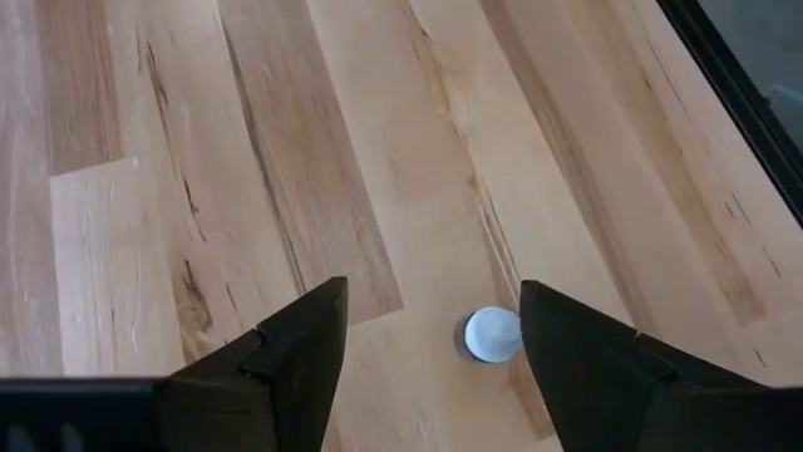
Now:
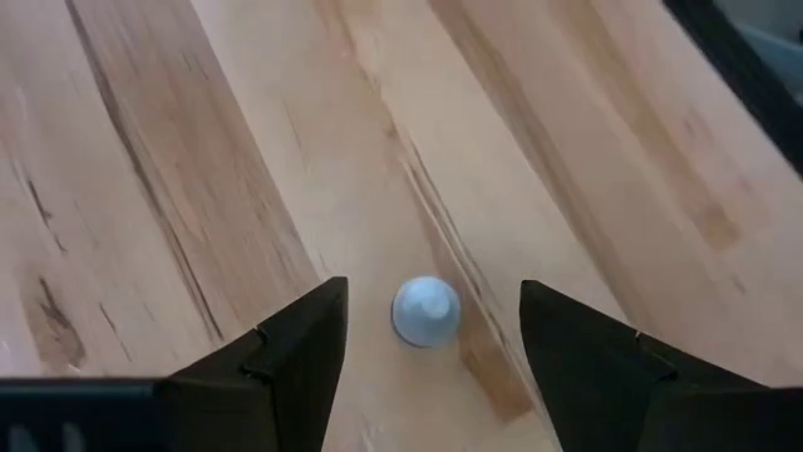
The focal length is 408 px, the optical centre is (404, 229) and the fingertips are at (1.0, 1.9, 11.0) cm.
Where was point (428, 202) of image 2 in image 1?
[496, 245]
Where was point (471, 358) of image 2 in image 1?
[517, 380]
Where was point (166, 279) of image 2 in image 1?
[279, 274]
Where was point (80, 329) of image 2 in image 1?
[210, 304]
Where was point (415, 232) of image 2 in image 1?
[483, 269]
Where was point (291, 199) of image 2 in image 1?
[385, 225]
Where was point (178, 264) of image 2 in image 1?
[290, 264]
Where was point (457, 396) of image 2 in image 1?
[502, 410]
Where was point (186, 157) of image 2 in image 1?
[304, 177]
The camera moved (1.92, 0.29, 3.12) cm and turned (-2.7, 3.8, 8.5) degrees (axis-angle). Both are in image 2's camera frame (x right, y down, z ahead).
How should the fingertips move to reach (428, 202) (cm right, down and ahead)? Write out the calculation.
In image 1: (496, 245)
Lens distortion: small
Without the rotation = (496, 245) rotated by (2.7, -3.8, -8.5) degrees = (468, 214)
Shift in x = 468 - 428 = 40 px
Pixels from centre = 468 - 404 = 64 px
Depth = (focal length * move right - pixels from centre * move ahead) / shift = (408 * 1.92 - 64 * 3.12) / 40 = (783.36 - 199.68) / 40 = 583.68 / 40 = 14.6 cm
Right of the camera = (x - centre x) * depth / focal length = (428 - 404) * 14.6 / 408 = 0.9 cm
Down from the camera = (y - centre y) * depth / focal length = (202 - 229) * 14.6 / 408 = -1.0 cm
From the fingertips = (right, down, depth) - fingertips = (0.9, -1.0, 14.6) - (1.0, 1.9, 11.0) = (-0.1, -2.9, 3.6) cm
If I closed now, would that point be between the fingertips? no
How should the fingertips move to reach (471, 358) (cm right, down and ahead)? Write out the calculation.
In image 1: (517, 380)
Lens distortion: small
Without the rotation = (517, 380) rotated by (2.7, -3.8, -8.5) degrees = (506, 340)
Shift in x = 506 - 471 = 35 px
Pixels from centre = 506 - 404 = 102 px
Depth = (focal length * move right - pixels from centre * move ahead) / shift = (408 * 1.92 - 102 * 3.12) / 35 = (783.36 - 318.24) / 35 = 465.12 / 35 = 13.3 cm
Right of the camera = (x - centre x) * depth / focal length = (471 - 404) * 13.3 / 408 = 2.2 cm
Down from the camera = (y - centre y) * depth / focal length = (358 - 229) * 13.3 / 408 = 4.2 cm
From the fingertips = (right, down, depth) - fingertips = (2.2, 4.2, 13.3) - (1.0, 1.9, 11.0) = (1.2, 2.3, 2.3) cm
If I closed now, would that point be between the fingertips? no
